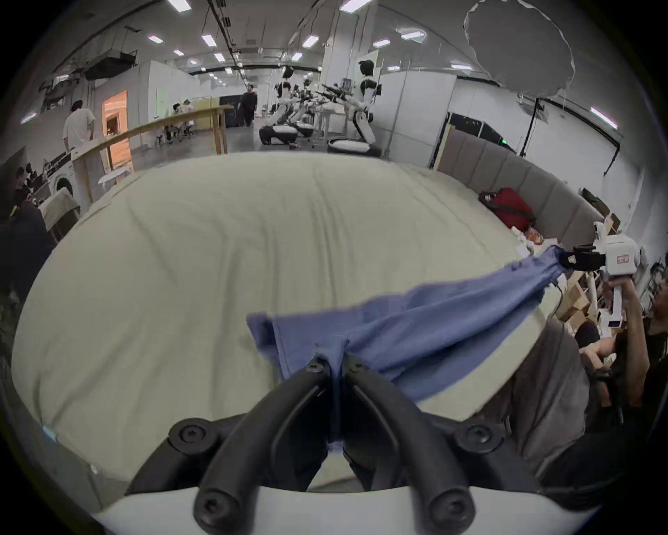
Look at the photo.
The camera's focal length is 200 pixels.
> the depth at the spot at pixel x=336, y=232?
Around 362 mm.
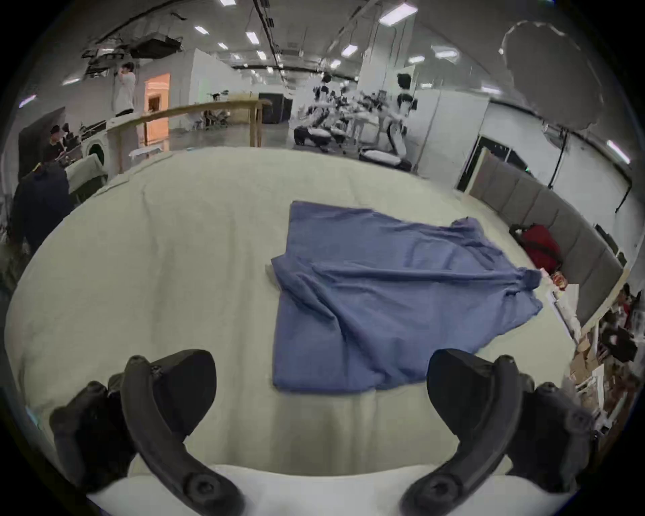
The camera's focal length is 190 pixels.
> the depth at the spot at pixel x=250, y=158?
Around 587 mm.
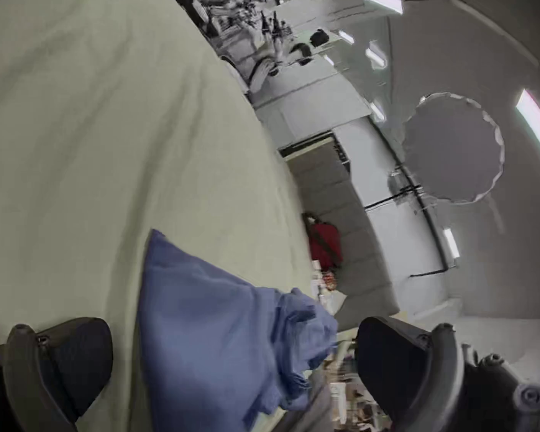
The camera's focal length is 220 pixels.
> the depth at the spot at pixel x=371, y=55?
Around 6253 mm.
